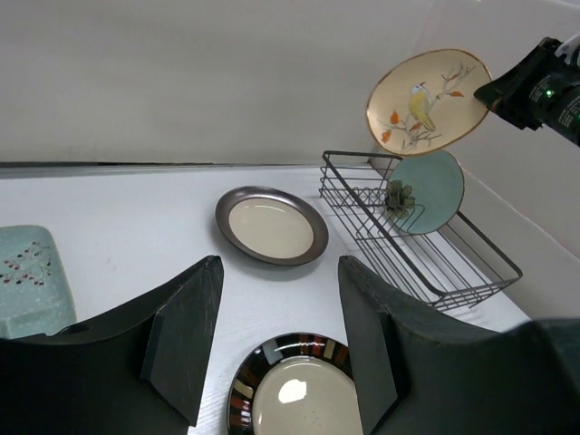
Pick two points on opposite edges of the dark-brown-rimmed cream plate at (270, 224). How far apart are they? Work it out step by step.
Physical size ≈ 21.8 cm
Opposite edges: (217, 205), (325, 245)
Apparent size = √((325 - 217)² + (245 - 205)²) = 115 px
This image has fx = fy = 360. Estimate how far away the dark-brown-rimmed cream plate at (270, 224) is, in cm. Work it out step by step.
Distance from the camera = focal length × physical size / apparent size = 360 × 21.8 / 115 = 68.2 cm
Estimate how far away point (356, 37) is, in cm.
80.7
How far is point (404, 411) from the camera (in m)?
0.07
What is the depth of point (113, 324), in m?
0.08
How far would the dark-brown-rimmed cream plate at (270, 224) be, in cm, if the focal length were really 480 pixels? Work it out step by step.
Distance from the camera = focal length × physical size / apparent size = 480 × 21.8 / 115 = 91.0 cm
